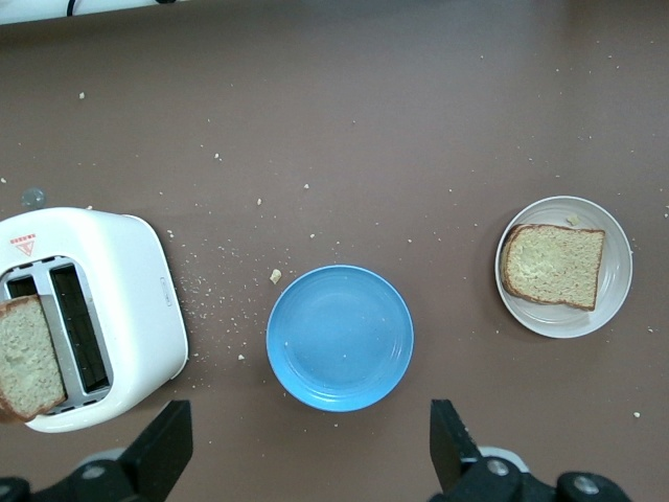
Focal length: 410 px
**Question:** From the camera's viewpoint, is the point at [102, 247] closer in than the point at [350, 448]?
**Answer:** Yes

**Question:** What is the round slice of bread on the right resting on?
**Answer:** It's roughly square, not round; it's on a white plate.

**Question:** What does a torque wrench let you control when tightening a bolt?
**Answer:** How much torque is applied

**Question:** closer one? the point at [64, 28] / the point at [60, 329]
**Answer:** The point at [60, 329] is nearer the lens.

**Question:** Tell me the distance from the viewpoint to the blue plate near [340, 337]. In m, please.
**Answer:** Looks like 0.562 m.

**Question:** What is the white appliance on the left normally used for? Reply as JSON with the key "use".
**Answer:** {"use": "toasting bread"}

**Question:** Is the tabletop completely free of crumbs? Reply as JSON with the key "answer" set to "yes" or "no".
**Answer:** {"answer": "no"}

